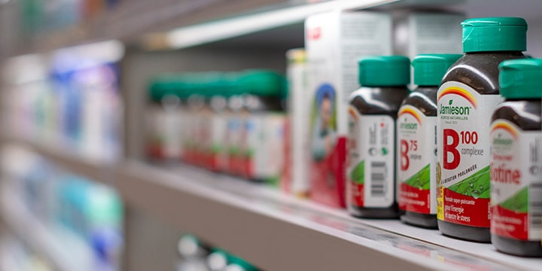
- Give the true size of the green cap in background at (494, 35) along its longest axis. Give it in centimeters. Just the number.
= 4
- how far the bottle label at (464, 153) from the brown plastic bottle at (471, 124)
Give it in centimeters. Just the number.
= 2
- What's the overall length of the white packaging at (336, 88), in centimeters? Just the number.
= 15
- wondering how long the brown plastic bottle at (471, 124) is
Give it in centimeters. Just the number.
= 14
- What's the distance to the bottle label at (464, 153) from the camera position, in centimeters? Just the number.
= 70
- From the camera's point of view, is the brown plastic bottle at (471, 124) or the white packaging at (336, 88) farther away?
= white packaging
